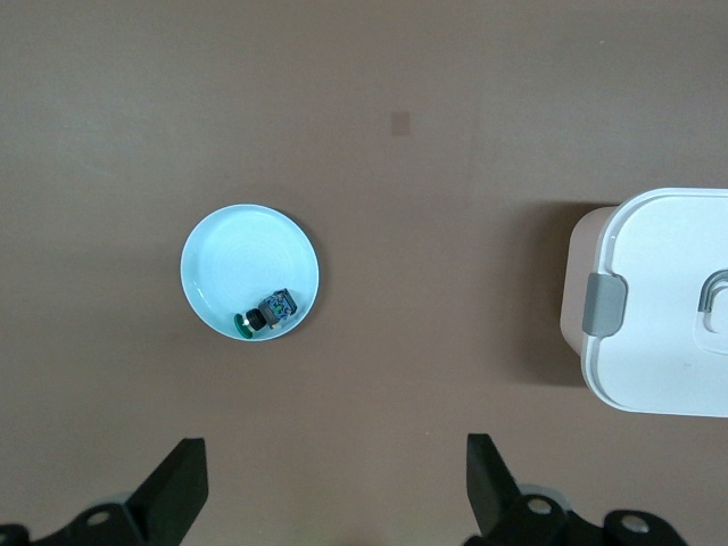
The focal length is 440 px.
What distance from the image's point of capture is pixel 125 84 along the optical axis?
0.562m

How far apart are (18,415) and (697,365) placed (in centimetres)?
89.6

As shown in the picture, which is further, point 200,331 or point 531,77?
point 200,331

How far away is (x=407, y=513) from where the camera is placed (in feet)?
2.188

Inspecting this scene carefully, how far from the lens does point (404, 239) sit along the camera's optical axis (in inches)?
23.21

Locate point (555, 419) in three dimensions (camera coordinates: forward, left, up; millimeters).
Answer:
(632, -271, -204)

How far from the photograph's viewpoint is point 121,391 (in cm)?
64.2

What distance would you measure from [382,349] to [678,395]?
346 millimetres

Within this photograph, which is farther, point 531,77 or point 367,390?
point 367,390

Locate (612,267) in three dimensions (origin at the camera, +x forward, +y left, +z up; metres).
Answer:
(0.447, -0.250, 0.010)

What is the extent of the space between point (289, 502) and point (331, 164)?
0.504 metres

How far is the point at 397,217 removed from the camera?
58.5cm

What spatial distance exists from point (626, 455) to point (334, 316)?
0.472 meters

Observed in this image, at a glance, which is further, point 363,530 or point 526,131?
point 363,530

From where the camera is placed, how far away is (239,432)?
64.9 cm

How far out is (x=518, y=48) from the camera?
0.542 meters

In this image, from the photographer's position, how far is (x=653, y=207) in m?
0.437
